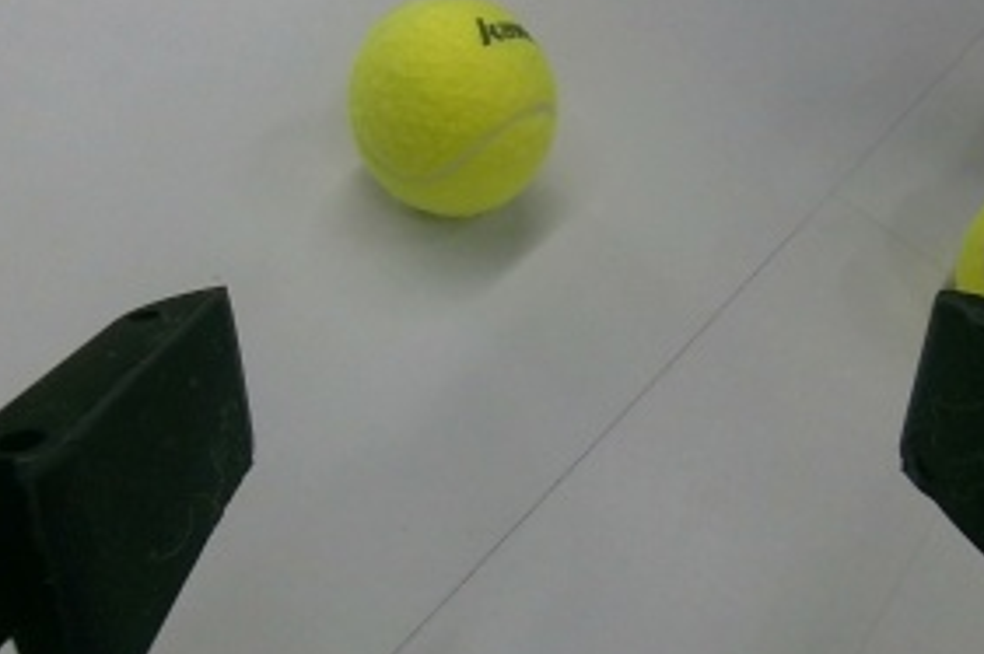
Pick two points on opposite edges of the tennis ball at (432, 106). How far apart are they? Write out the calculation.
Physical size: about 6.1 cm
Opposite edges: (351, 106), (555, 106)
Apparent size = 555 - 351 = 204 px
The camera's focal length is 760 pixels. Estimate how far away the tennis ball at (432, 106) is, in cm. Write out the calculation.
Depth = focal length * physical size / apparent size = 760 * 6.1 / 204 = 22.7 cm
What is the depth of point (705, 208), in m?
0.285
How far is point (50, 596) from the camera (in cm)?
6.6
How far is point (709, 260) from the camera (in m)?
0.271
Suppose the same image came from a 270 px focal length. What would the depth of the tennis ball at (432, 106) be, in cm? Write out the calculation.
Depth = focal length * physical size / apparent size = 270 * 6.1 / 204 = 8.1 cm
